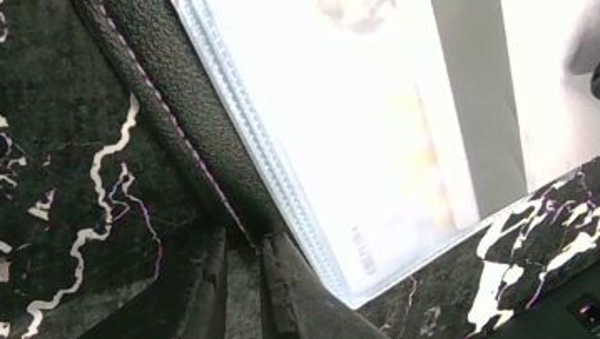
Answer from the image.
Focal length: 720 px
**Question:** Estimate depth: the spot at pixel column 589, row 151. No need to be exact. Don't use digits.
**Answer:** one hundred seventy-four millimetres

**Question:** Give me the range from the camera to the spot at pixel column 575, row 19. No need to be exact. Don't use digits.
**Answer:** one hundred forty-five millimetres

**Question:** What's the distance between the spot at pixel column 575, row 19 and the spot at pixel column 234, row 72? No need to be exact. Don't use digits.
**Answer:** seventy-one millimetres

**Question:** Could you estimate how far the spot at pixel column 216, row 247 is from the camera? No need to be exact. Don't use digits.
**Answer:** one hundred thirty-five millimetres

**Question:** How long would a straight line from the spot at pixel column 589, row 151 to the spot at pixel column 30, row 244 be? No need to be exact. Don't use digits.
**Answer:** one hundred twenty-six millimetres

